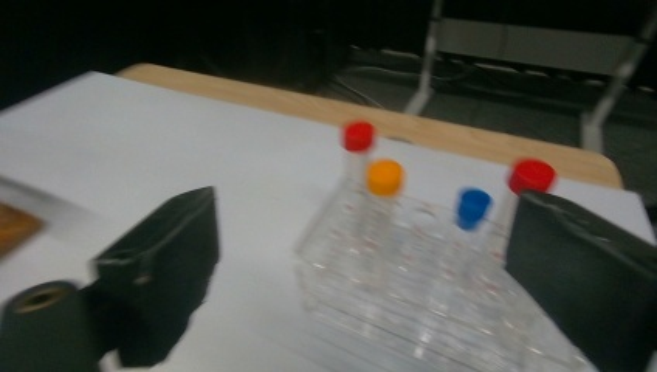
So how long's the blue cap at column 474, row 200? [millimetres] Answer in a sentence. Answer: The maximum extent of the blue cap at column 474, row 200 is roughly 21 millimetres.
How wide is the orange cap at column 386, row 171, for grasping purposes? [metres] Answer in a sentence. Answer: Width-wise, the orange cap at column 386, row 171 comes in at 0.018 metres.
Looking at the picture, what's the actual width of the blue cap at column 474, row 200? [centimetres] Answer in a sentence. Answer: The blue cap at column 474, row 200 has a width of 1.4 centimetres.
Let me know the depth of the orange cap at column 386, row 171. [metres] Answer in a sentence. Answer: In camera coordinates, the orange cap at column 386, row 171 has a depth of 0.181 metres.
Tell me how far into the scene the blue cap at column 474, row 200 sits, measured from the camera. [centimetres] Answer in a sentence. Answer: The blue cap at column 474, row 200 is at a depth of 17.0 centimetres.
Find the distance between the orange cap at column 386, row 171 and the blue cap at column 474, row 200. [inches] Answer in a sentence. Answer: The distance separating the orange cap at column 386, row 171 and the blue cap at column 474, row 200 is roughly 1.8 inches.
